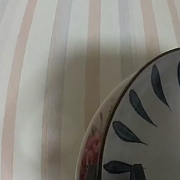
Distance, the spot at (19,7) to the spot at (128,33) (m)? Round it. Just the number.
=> 0.15
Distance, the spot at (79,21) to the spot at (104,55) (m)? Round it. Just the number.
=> 0.06
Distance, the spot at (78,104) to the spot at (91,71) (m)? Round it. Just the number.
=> 0.04
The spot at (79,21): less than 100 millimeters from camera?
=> no
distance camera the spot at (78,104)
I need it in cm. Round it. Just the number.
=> 21
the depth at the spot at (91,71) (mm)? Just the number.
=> 220
